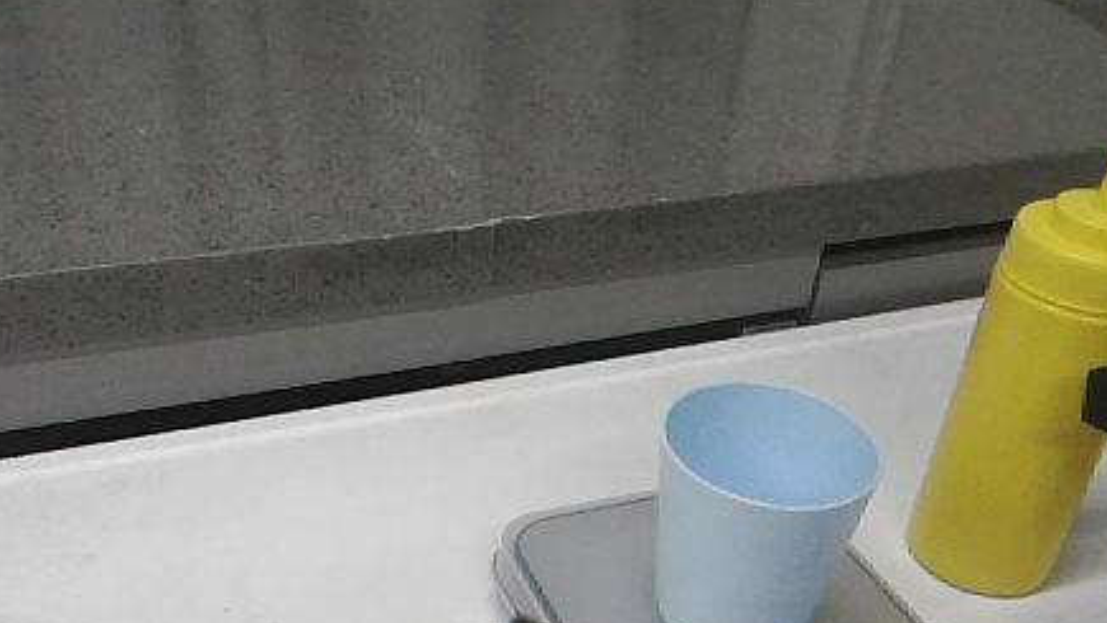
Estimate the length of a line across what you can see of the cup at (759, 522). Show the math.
Physical size ~ 6.6 cm
Edges: (656, 518), (855, 527)
Size in pixels = sqrt((855 - 656)**2 + (527 - 518)**2) = 199 px
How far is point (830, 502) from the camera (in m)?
0.438
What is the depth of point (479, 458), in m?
0.614
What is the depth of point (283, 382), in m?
0.635
